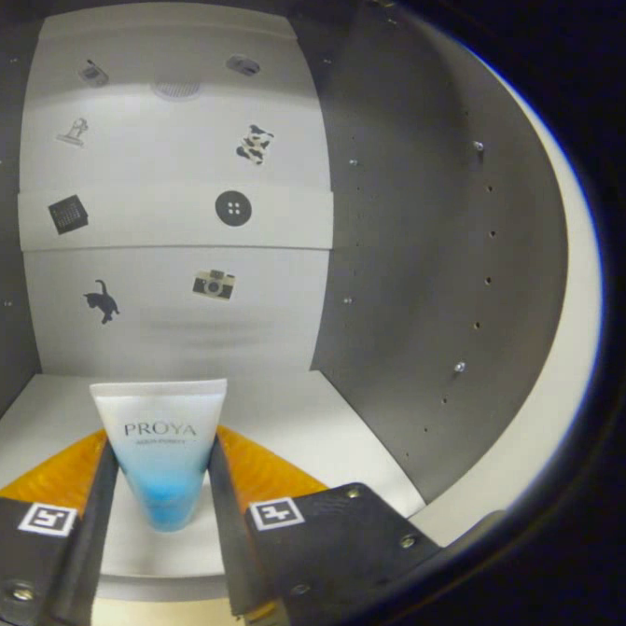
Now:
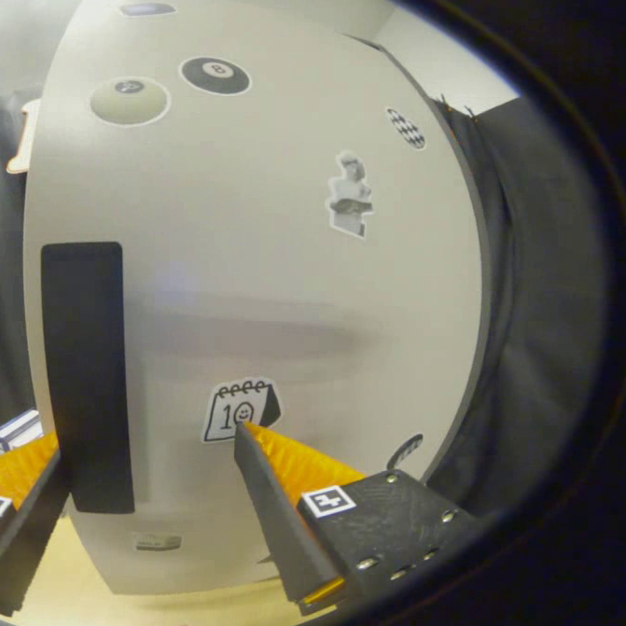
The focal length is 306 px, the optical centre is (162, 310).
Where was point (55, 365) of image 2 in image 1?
moved
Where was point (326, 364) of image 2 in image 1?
moved
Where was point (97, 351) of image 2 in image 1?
moved
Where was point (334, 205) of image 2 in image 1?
moved
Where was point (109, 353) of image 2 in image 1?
moved
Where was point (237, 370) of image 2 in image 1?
moved
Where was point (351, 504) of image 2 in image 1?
on the gripper
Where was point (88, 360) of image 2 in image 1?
moved
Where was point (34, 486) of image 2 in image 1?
on the gripper
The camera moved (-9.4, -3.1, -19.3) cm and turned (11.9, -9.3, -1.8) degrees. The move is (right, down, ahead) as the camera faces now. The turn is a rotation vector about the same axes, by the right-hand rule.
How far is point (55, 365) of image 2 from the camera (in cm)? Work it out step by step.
In image 1: it moved, so can't triangulate
Estimated depth ~ 10.5 cm
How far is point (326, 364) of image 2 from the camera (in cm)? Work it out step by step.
In image 1: it moved, so can't triangulate
Estimated depth ~ 14.6 cm
